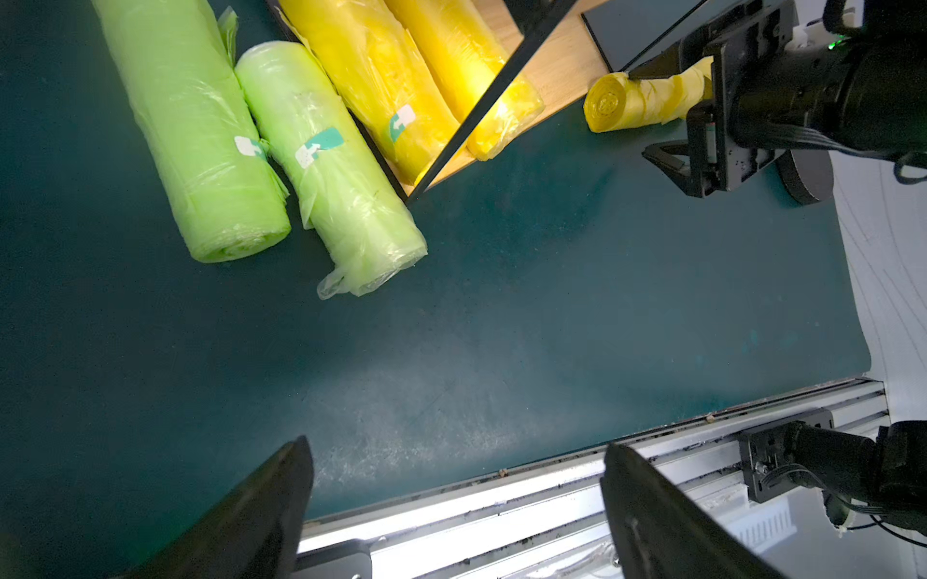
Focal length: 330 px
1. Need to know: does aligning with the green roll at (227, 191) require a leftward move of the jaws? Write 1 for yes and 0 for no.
1
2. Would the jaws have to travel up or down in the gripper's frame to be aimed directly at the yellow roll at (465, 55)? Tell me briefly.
The gripper should go up.
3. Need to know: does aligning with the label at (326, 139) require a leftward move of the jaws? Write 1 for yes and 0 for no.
1
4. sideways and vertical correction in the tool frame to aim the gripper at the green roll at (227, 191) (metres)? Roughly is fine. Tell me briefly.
It's 0.11 metres left and 0.05 metres up.
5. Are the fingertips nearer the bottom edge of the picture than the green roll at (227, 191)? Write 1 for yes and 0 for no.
1.
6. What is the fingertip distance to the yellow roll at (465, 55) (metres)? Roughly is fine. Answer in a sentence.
The separation between the fingertips and the yellow roll at (465, 55) measures 0.22 metres.
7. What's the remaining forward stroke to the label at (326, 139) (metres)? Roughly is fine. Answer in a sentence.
Projected onto the approach axis, the distance from the fingertips to the label at (326, 139) comes to 0.13 metres.
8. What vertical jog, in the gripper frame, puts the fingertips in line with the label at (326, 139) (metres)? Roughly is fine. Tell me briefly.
You'd move 0.07 metres up.
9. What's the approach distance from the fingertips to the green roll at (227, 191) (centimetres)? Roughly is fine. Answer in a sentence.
Depth-wise, along the approach, the green roll at (227, 191) lies in front of the fingers by 10 centimetres.
